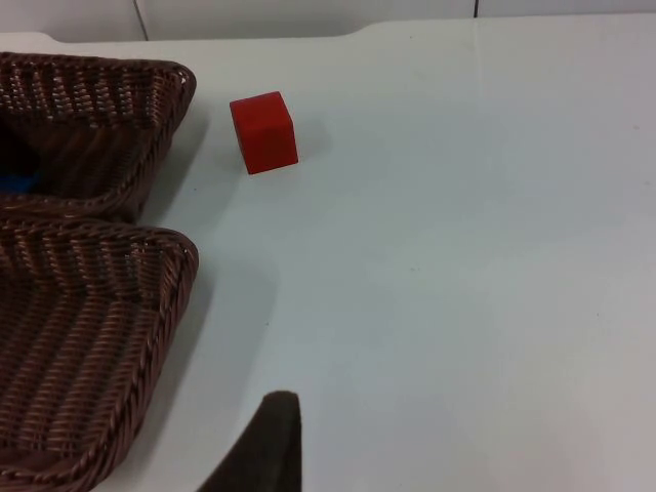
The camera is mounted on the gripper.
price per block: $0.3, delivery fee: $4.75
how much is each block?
$0.3
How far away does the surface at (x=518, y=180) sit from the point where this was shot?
~548 millimeters
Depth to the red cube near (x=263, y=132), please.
~552 millimeters
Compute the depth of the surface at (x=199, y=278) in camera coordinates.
~506 millimeters
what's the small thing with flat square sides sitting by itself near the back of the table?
it's a cube-shaped block.
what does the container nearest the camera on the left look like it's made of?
woven wicker or rattan-style material
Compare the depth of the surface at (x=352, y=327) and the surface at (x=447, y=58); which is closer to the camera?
the surface at (x=352, y=327)
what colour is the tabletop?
white or very pale grey
